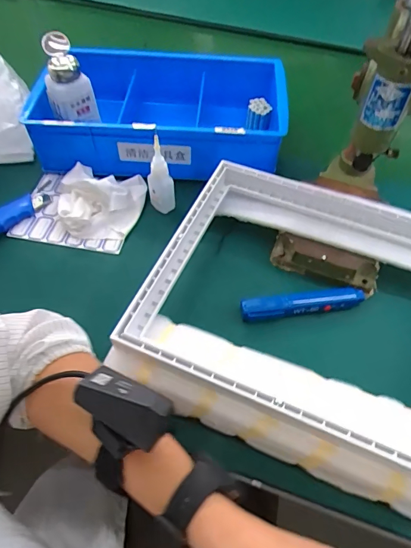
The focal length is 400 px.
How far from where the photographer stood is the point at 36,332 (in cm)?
34.4

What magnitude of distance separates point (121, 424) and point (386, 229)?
1.196ft

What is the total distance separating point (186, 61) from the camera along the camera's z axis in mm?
638

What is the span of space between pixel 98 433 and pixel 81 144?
40.2 cm

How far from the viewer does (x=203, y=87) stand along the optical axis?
26.30 inches

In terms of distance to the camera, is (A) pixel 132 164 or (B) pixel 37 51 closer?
(A) pixel 132 164

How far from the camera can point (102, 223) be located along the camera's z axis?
0.533 m

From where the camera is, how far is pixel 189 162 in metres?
0.564

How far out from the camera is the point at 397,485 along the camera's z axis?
0.331 metres

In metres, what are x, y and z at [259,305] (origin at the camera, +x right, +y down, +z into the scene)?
(0.061, 0.036, 0.453)

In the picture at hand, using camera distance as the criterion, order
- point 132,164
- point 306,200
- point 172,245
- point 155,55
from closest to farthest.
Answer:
point 172,245 < point 306,200 < point 132,164 < point 155,55

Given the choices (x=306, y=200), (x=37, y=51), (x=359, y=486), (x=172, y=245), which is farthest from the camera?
(x=37, y=51)

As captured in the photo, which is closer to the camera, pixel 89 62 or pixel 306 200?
pixel 306 200

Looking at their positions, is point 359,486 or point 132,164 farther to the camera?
point 132,164

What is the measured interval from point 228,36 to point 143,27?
212 millimetres

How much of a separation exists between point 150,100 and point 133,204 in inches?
10.15

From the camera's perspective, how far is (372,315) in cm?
46.3

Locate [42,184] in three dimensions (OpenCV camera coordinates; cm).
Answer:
(-23.6, -13.0, 57.9)

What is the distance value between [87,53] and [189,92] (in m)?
0.172

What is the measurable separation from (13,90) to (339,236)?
1.634ft

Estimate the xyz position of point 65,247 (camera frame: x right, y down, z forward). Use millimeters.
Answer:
(-181, -34, 518)

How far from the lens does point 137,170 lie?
1.882 feet

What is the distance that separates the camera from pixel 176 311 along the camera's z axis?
1.415 feet
